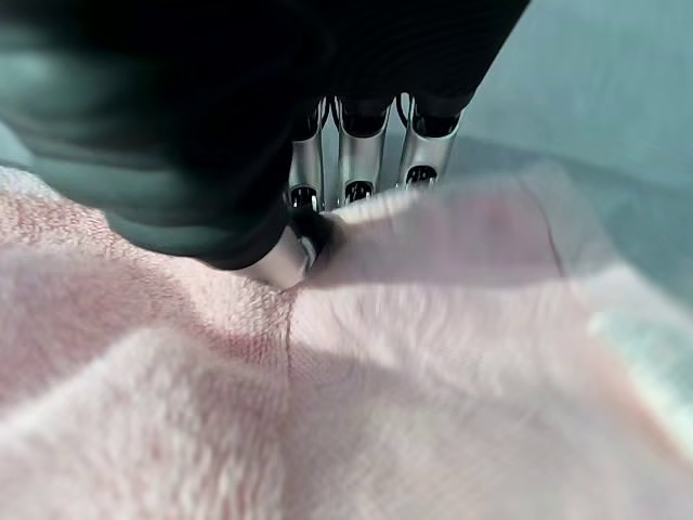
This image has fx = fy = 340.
Work out how far point (x=91, y=482) is from the camera's viewpoint.
10 cm.

Distance between point (x=567, y=381) and point (x=612, y=238) please
Looks like 7 cm.

Of the two, point (x=444, y=130) and point (x=556, y=261), which one is farther back?
It would be point (x=556, y=261).

distance camera point (x=567, y=381)
Approximately 12 cm.

Okay, how far behind point (x=53, y=450) does point (x=676, y=340) sit?
Point (x=676, y=340) sits 2 cm further back.

